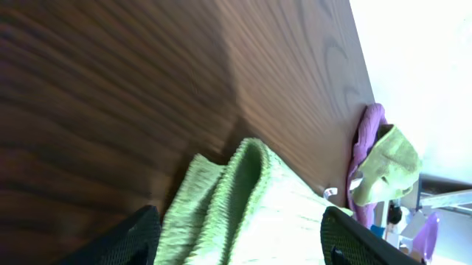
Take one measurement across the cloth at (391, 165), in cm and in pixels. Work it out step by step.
Actual size ≈ 13.8 cm
Edge pixels: (373, 202), (406, 138)
Apparent size = sqrt((406 - 373)^2 + (202 - 138)^2) = 72 px
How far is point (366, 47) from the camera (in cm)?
41.2
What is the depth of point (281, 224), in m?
0.176
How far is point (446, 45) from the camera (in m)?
0.384
